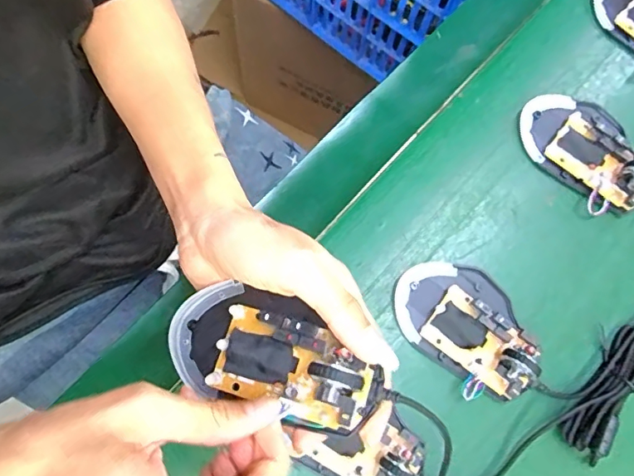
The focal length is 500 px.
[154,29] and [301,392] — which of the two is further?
[154,29]

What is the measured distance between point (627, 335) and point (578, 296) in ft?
0.137

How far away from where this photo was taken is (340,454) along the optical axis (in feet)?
1.090

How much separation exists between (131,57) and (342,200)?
0.179 meters

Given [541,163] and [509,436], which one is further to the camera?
[541,163]

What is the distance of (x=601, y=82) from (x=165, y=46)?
35.1 cm

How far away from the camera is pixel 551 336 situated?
0.370 m

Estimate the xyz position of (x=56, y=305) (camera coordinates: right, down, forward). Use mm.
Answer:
(-202, 52, 378)

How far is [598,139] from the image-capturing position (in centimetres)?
40.0

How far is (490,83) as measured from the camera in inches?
16.52

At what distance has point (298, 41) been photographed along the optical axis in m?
0.923

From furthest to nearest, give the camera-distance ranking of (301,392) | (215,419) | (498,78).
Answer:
(498,78), (301,392), (215,419)

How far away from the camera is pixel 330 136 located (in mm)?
392

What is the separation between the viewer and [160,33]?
33.1cm

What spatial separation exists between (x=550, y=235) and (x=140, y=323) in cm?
31.3

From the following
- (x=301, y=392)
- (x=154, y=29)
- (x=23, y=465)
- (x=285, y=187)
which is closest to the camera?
(x=23, y=465)

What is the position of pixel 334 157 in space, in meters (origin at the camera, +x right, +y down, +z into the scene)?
(0.013, -0.063, 0.388)

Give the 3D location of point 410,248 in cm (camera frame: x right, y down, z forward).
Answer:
(7.0, 0.8, 38.1)

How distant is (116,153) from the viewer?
36.6cm

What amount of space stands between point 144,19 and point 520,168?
30.1 centimetres

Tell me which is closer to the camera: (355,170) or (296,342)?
(296,342)

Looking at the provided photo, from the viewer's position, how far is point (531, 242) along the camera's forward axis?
38.8 centimetres

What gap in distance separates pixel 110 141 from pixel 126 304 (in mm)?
145
